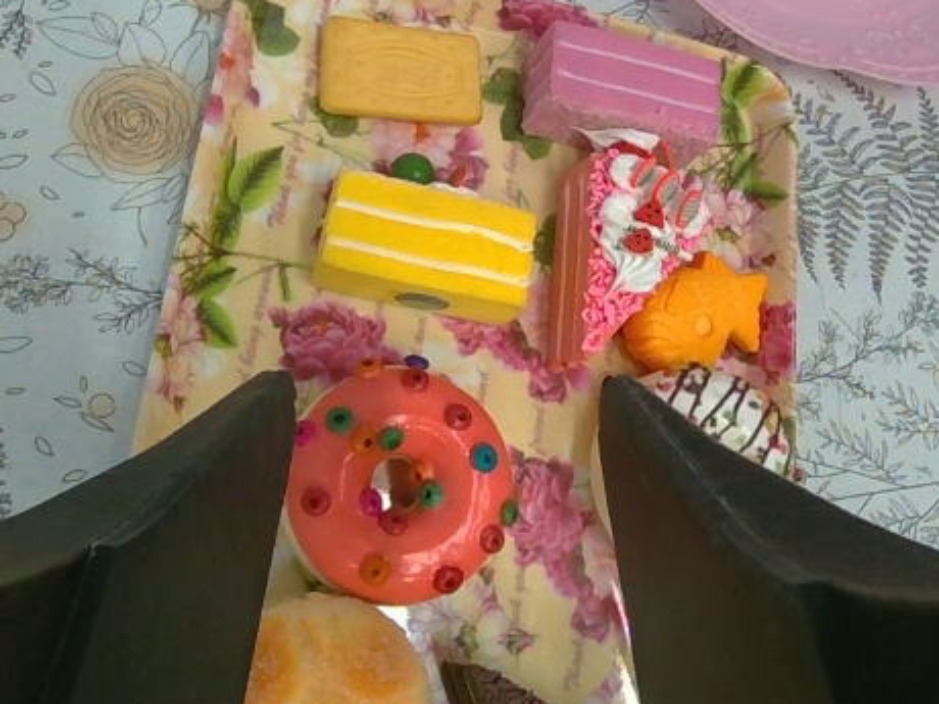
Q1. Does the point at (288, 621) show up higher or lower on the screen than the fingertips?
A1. lower

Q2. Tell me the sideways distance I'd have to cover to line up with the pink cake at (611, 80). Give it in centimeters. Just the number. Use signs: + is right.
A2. +5.3

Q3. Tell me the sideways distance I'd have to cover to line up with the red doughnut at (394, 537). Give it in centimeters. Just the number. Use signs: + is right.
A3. -1.6

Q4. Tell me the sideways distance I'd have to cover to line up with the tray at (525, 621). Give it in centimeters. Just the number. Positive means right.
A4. +2.2

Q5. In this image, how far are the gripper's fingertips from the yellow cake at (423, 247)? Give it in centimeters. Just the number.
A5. 11.9

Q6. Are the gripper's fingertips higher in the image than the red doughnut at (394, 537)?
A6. yes

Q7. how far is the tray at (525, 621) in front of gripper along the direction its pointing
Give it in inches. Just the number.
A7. 0.5

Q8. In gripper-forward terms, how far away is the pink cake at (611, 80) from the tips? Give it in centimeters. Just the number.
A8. 16.5

